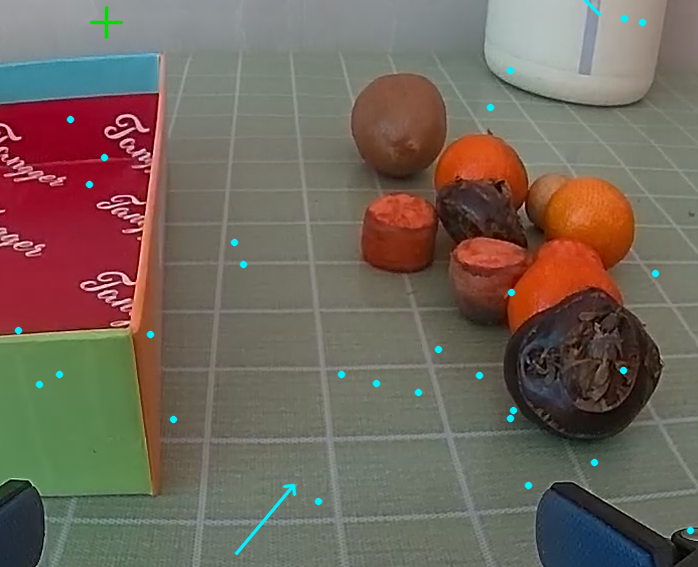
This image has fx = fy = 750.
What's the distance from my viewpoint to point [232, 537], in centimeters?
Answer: 18.2
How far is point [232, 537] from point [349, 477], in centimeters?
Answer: 3.8
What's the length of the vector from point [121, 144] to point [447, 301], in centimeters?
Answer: 18.9
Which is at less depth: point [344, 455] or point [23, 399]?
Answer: point [23, 399]
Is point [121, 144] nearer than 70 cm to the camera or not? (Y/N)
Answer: Y
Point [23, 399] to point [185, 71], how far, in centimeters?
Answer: 37.1
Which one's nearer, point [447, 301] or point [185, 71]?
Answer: point [447, 301]
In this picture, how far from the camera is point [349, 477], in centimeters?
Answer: 20.4
